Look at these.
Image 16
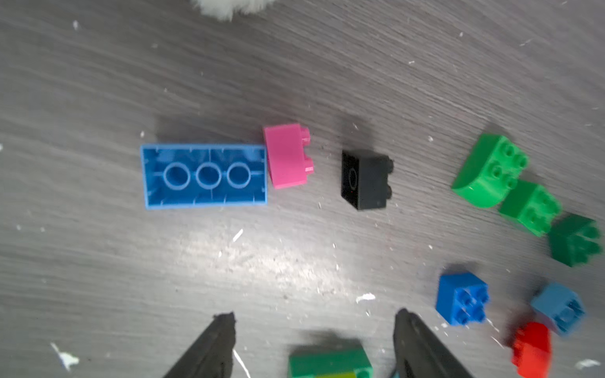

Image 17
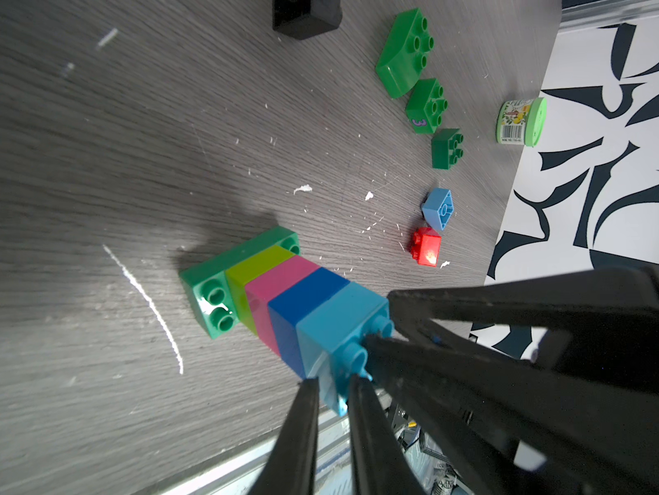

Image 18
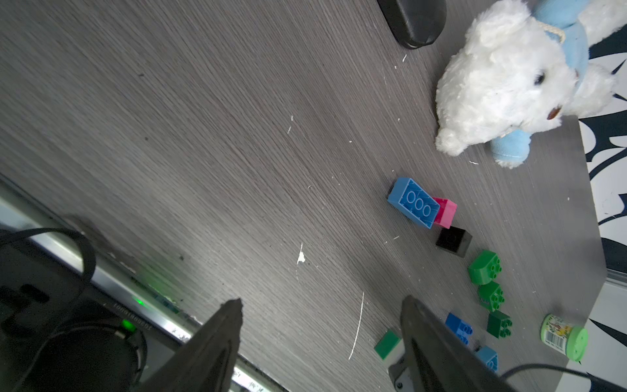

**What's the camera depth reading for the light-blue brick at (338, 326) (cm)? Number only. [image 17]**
9.8

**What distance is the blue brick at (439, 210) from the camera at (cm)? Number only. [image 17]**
30.4

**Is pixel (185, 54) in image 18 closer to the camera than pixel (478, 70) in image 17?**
yes

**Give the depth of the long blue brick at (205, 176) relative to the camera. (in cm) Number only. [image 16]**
14.6

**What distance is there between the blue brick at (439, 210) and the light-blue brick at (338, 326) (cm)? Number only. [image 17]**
24.6

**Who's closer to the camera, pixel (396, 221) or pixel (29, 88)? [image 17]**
pixel (29, 88)

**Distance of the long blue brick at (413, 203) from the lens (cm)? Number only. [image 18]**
25.9

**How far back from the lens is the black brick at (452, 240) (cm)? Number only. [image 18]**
30.0

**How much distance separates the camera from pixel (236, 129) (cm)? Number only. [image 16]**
16.5

